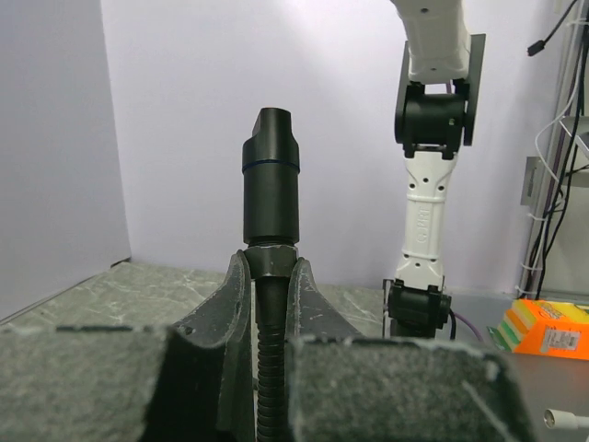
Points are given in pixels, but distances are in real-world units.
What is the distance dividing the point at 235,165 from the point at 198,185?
0.117 metres

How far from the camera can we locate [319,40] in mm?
765

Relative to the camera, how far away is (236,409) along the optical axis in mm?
60

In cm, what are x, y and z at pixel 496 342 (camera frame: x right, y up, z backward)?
(35.6, -20.8, -62.5)

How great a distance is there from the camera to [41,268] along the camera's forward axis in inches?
30.89

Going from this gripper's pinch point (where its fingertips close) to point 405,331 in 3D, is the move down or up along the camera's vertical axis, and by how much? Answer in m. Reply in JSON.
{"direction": "down", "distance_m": 0.147}

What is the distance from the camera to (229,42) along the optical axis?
2.654ft

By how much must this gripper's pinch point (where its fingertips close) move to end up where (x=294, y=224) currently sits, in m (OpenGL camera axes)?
(0.007, 0.017, 0.000)

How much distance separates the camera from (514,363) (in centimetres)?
57.3

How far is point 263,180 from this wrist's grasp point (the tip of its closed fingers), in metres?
0.036

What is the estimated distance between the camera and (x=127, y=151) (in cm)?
95.1

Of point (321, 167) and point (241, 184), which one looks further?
point (241, 184)

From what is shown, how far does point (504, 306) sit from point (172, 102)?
2.907 ft

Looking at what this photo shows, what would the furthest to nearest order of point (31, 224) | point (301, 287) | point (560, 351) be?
1. point (31, 224)
2. point (560, 351)
3. point (301, 287)

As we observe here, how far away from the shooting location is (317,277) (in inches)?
35.72

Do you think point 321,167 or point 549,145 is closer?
point 549,145

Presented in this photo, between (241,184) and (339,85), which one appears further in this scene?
(241,184)

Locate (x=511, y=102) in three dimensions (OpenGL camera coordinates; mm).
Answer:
(439, 243, -719)

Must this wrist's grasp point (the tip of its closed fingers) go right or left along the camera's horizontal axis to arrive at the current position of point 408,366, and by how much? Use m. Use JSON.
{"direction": "right", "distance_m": 0.016}

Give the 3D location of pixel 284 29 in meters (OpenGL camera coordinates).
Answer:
(-0.018, 0.419, -0.775)

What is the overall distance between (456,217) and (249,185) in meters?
0.756

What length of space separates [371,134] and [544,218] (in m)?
0.388

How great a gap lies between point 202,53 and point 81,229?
515mm

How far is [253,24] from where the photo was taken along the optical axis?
2.583ft

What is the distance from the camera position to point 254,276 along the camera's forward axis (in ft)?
0.442

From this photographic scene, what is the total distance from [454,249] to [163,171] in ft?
2.438

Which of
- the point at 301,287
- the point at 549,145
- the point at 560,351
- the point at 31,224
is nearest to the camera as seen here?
the point at 301,287
